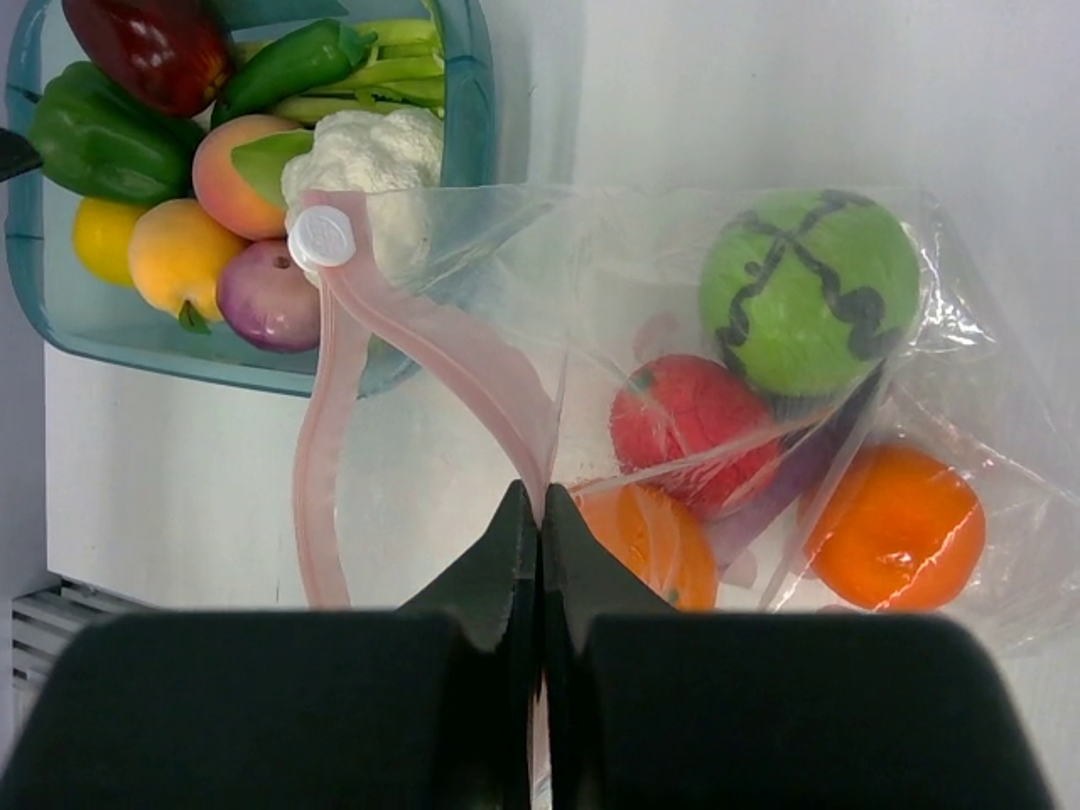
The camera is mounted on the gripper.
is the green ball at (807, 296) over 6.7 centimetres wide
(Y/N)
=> Y
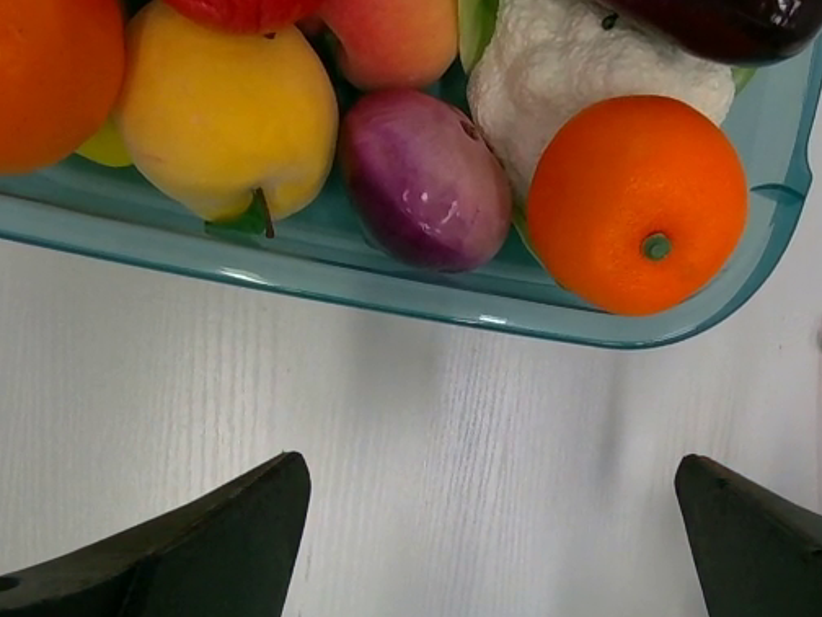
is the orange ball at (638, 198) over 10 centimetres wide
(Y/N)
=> N
